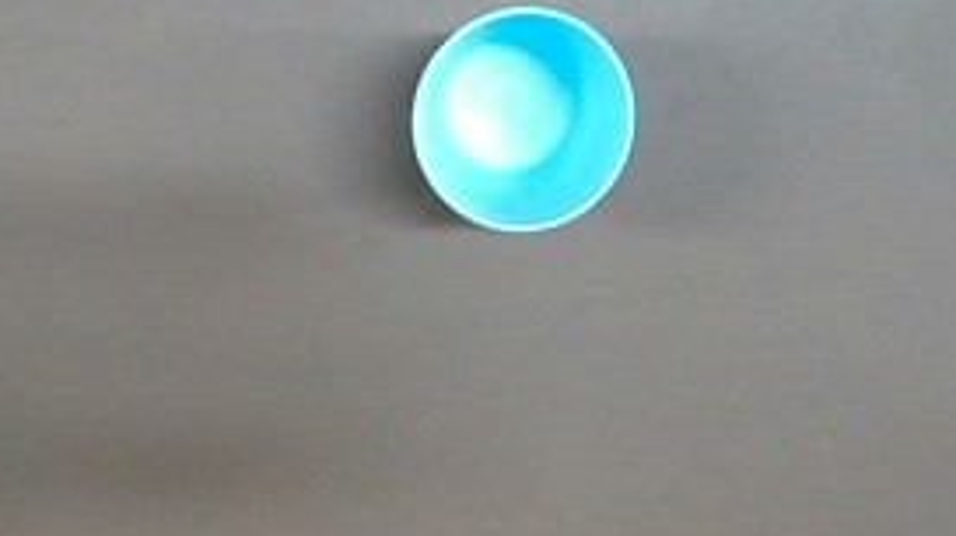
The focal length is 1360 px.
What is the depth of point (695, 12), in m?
0.537
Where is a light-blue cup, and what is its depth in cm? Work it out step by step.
Pixel: (527, 92)
Edge pixels: (523, 8), (523, 229)
Size in pixels = 229 - 8 = 221 px
True size ≈ 8.3 cm
Depth = focal length × true size / size in pixels = 1360 × 8.3 / 221 = 51.1 cm
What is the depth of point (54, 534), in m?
0.605
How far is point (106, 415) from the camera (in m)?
0.590
